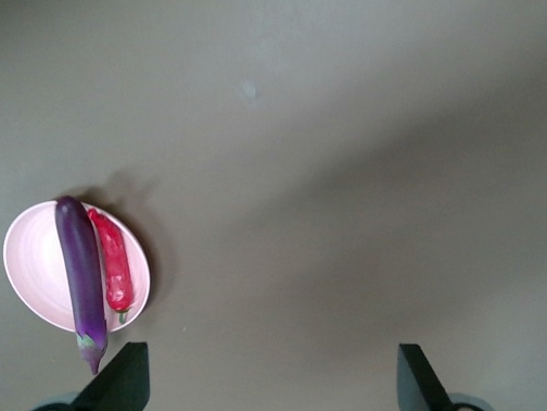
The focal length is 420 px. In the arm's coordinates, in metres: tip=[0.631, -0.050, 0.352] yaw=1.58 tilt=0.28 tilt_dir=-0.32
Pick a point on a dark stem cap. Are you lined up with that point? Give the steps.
Dark stem cap: at (83, 279)
Spot straight below the gripper: (320, 141)
Offset right in the picture ≈ -0.289 m
Offset up in the picture ≈ -0.158 m
Picture right, in the arm's axes = (cos(yaw), sin(yaw)) = (cos(1.58), sin(1.58)) = (-0.009, 1.000)
Picture up, in the arm's axes = (-sin(yaw), cos(yaw)) = (-1.000, -0.009)
Move = offset right × picture right + offset up × picture up = -0.289 × (-0.009, 1.000) + (-0.158) × (-1.000, -0.009) = (0.161, -0.288) m
New position = tip + move = (0.631, -0.050) + (0.161, -0.288) = (0.792, -0.338) m
Distance to move = √(0.161² + (-0.288)²) = 0.330 m
Lined up (within 0.02 m)? 0.330 ≥ 0.02, so no
